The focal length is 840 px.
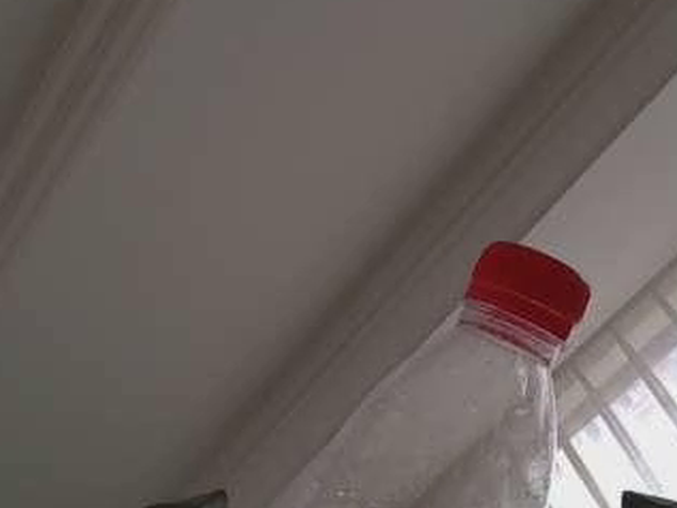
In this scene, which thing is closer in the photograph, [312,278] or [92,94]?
[92,94]

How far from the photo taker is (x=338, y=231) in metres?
2.181

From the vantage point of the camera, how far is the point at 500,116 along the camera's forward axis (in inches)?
83.67

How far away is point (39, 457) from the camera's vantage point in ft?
7.608

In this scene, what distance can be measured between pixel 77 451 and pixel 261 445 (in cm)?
53.7

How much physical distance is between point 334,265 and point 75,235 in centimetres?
70.2

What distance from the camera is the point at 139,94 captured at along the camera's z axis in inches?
65.16

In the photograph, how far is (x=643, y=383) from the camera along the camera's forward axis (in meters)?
2.649

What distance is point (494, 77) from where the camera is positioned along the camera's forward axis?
2.024 metres

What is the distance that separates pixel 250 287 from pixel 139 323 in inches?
11.56

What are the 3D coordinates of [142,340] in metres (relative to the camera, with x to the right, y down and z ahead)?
(-0.500, 0.224, 2.158)

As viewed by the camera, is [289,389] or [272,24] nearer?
[272,24]

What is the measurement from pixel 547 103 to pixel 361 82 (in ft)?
1.659

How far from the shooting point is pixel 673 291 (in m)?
2.650

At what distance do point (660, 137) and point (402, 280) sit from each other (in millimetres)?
760

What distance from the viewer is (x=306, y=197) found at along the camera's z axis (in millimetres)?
2045

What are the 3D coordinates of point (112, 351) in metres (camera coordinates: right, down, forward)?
(-0.571, 0.249, 2.138)

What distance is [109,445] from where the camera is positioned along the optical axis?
2412mm

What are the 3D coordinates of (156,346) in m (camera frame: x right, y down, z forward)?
(-0.472, 0.246, 2.203)

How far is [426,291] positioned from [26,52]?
44.47 inches

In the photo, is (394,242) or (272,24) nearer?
(272,24)
